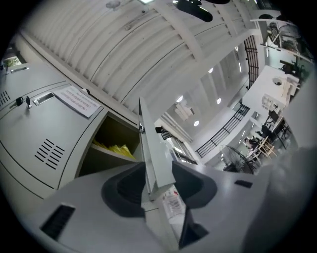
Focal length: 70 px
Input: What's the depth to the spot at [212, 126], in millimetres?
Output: 6140 millimetres or so.
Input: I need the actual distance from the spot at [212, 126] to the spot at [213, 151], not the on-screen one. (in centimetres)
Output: About 221.9 centimetres apart.
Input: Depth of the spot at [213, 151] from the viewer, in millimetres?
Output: 5464 millimetres, roughly.
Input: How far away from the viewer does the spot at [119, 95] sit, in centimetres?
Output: I'd estimate 128.7 centimetres.
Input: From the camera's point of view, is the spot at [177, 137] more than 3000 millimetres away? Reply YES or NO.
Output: YES
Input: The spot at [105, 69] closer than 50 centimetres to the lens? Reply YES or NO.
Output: NO
